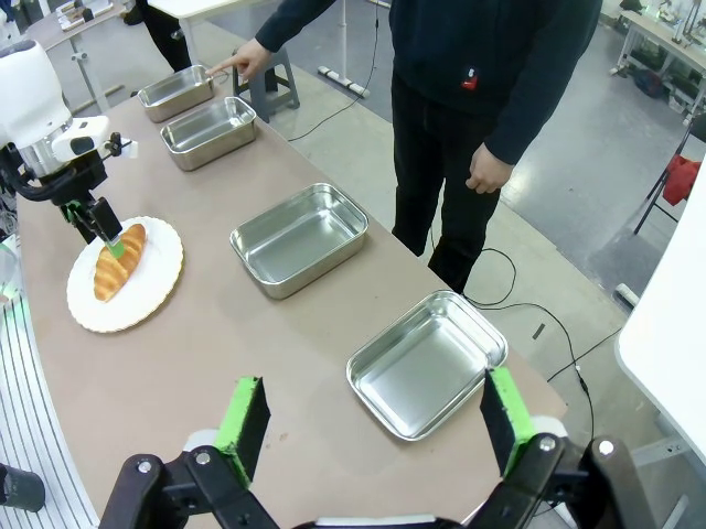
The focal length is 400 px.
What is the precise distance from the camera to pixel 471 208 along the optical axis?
102.5 cm

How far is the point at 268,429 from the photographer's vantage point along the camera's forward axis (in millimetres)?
459

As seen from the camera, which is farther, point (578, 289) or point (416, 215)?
point (578, 289)

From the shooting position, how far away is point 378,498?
413mm

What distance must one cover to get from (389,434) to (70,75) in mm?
4028

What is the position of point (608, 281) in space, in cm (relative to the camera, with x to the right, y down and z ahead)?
(120.7, 4.3, 162.7)

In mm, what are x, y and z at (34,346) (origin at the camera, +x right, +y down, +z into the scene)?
(-624, 145, 592)

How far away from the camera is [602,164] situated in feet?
6.974

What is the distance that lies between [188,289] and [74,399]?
0.822ft

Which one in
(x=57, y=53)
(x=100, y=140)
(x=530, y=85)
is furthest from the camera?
(x=57, y=53)

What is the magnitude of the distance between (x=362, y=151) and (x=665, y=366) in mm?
1878

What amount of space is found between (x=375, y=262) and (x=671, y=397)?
0.534 meters

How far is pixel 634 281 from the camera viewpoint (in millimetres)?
1626

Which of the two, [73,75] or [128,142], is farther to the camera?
[73,75]

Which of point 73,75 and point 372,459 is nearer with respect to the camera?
point 372,459

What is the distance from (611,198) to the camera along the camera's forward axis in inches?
76.83

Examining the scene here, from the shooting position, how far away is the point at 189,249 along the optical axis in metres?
0.617

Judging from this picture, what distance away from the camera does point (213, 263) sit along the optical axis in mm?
601

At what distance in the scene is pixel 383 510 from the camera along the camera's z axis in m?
0.404

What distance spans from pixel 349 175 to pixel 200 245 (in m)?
1.483

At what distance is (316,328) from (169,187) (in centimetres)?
41.9

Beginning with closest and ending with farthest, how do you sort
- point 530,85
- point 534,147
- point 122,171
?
point 530,85, point 122,171, point 534,147

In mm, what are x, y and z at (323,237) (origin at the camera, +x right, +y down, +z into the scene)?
(-47, -55, 626)
